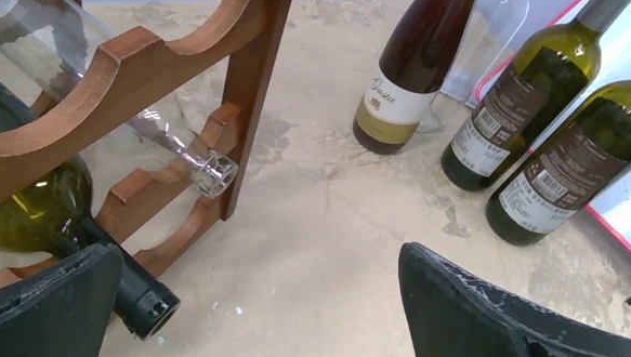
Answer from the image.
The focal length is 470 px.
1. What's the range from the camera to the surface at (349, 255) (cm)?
~48.1 centimetres
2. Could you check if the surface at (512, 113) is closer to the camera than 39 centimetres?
no
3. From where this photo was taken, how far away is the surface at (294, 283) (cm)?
~44.4 centimetres
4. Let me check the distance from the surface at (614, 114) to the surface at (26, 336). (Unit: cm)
~46.9 centimetres
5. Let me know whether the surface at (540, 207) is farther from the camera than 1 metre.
no
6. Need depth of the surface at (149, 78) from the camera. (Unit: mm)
~217 millimetres
